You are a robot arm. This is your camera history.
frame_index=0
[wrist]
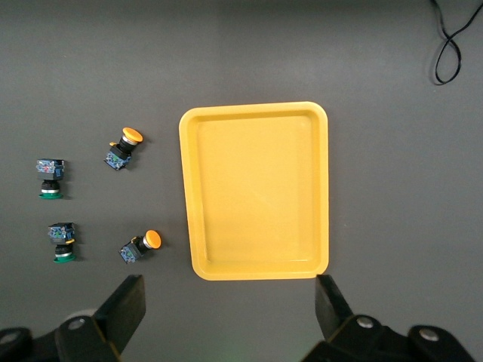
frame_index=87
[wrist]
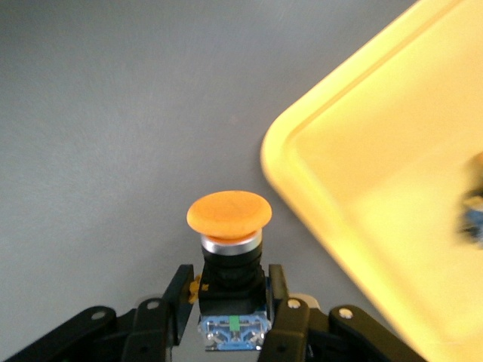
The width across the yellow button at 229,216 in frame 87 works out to 3.8cm.
